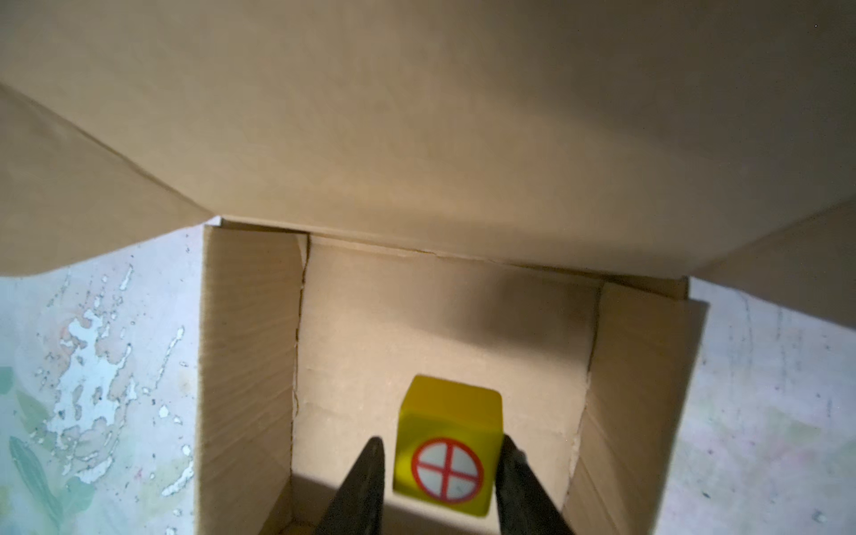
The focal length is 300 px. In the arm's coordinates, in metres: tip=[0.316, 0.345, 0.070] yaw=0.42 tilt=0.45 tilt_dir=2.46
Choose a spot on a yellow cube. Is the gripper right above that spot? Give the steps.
Yellow cube: at (449, 413)
Spot straight below the gripper: (432, 452)
Error right in the picture: about 0.007 m
Error up in the picture: about 0.016 m
Picture right, in the arm's axes = (cos(yaw), sin(yaw)) = (cos(0.42), sin(0.42)) = (0.913, 0.408)
Picture up, in the arm's axes = (-sin(yaw), cos(yaw)) = (-0.408, 0.913)
Move = error right * picture right + error up * picture up = 0.007 * (0.913, 0.408) + 0.016 * (-0.408, 0.913) = (0.000, 0.017) m
Target = tip + move = (0.316, 0.345) + (0.000, 0.017) = (0.316, 0.362) m
Length of the move = sqrt(0.000^2 + 0.017^2) = 0.017 m
Lined up (within 0.02 m)? 0.017 < 0.02, so yes
